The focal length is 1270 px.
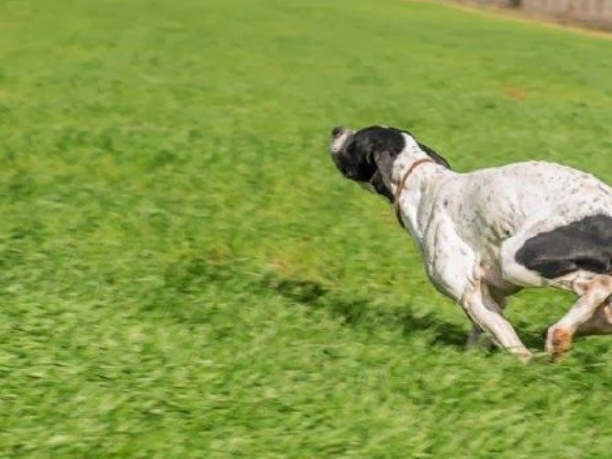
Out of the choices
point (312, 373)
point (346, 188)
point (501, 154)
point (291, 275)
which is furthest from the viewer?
point (501, 154)

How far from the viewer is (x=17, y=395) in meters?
6.19

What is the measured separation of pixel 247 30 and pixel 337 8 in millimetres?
9136

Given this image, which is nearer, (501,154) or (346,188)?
(346,188)

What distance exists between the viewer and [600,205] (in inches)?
283

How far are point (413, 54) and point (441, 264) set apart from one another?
25099 mm

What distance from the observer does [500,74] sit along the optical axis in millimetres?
29399

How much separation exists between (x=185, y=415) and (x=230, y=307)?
2.72 metres

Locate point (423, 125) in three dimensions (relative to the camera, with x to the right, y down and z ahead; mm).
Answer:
(1923, -1700, 20827)

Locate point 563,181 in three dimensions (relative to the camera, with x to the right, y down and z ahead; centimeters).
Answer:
(150, -28, 741)

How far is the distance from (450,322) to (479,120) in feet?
42.6

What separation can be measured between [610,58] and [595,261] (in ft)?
96.6

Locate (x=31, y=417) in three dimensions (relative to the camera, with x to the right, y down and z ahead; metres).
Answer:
(-1.25, 0.86, 5.88)

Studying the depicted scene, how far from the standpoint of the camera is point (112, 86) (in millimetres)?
22432

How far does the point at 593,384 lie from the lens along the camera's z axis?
751 centimetres

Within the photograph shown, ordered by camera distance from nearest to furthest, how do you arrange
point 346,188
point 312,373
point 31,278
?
1. point 312,373
2. point 31,278
3. point 346,188

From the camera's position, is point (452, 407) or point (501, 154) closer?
point (452, 407)

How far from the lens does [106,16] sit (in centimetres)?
3439

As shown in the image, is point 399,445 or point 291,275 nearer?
point 399,445

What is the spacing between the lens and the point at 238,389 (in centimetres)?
661

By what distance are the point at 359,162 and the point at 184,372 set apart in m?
2.45

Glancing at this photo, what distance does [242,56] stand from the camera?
95.8 feet

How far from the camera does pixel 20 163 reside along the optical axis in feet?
49.6
